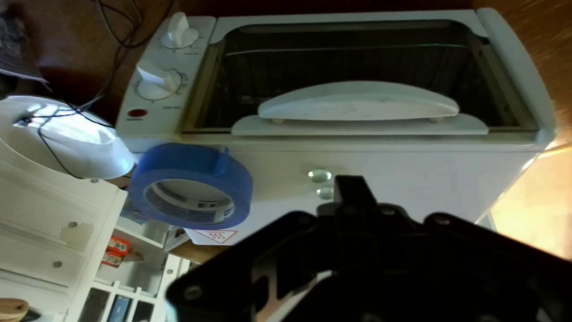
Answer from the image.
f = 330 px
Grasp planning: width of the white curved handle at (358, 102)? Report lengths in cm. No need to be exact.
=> 3 cm
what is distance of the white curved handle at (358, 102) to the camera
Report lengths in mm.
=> 227 mm
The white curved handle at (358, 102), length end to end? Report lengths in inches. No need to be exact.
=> 5 in
